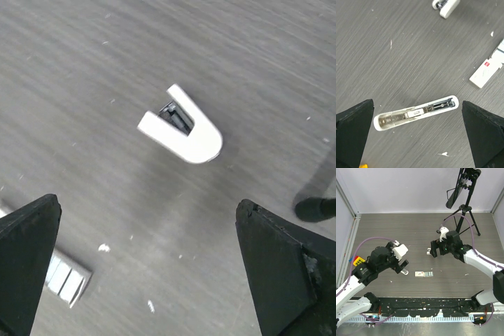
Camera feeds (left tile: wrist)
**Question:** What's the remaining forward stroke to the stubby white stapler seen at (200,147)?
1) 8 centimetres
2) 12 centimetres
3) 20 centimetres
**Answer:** 1) 8 centimetres

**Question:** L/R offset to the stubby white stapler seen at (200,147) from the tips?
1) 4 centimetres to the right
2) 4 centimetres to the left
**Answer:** 1) 4 centimetres to the right

